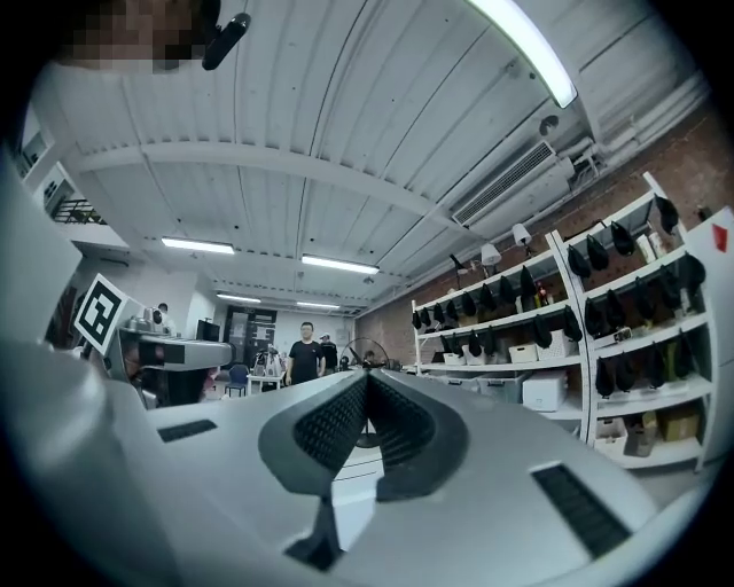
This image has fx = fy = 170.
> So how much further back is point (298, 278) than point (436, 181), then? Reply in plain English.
Relative to the camera, point (298, 278) is deeper than point (436, 181) by 7.9 feet.
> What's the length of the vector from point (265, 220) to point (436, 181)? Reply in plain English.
The segment joining point (265, 220) and point (436, 181) has a length of 7.7 feet.
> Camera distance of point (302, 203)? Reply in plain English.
The depth of point (302, 203) is 6.5 feet.
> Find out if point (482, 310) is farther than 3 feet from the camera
yes
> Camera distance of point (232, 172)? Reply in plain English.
Looking through the camera, point (232, 172) is about 4.6 feet away.
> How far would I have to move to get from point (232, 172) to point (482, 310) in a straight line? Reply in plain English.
The distance separating point (232, 172) and point (482, 310) is roughly 10.8 feet.
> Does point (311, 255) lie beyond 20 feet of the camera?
no
